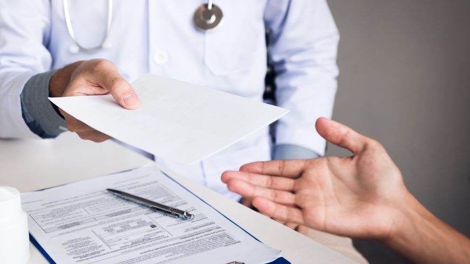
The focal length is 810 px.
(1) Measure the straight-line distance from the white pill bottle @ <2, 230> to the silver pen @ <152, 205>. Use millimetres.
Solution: 223 mm or so.
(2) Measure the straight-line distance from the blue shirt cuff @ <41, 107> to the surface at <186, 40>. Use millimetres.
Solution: 337 mm or so.
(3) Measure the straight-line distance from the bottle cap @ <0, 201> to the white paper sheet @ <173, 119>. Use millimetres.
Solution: 238 mm or so.
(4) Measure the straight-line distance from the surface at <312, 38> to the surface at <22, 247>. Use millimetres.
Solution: 846 mm or so.
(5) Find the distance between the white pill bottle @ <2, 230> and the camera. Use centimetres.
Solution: Roughly 92 cm.
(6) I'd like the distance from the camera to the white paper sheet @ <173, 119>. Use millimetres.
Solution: Somewhere near 1015 mm.
